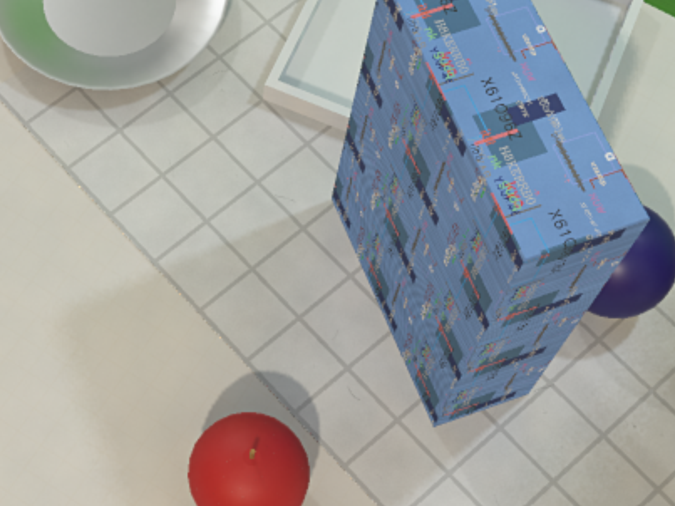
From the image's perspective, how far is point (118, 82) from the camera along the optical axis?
2.842ft

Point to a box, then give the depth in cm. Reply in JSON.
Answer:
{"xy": [476, 183], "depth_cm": 63.1}

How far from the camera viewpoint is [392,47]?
0.679m

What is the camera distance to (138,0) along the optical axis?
2.982ft

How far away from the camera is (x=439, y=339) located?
750 mm

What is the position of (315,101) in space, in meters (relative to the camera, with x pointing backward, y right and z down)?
(-0.875, -0.014, -0.093)

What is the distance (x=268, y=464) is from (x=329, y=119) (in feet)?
0.810

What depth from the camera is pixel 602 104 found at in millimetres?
895

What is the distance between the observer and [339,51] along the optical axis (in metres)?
0.909

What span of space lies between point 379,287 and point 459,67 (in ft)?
0.697

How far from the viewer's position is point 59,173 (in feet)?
2.810

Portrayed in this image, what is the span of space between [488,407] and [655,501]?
0.342 feet

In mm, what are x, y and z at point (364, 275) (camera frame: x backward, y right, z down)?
(-848, 16, 13)

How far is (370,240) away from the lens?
814mm
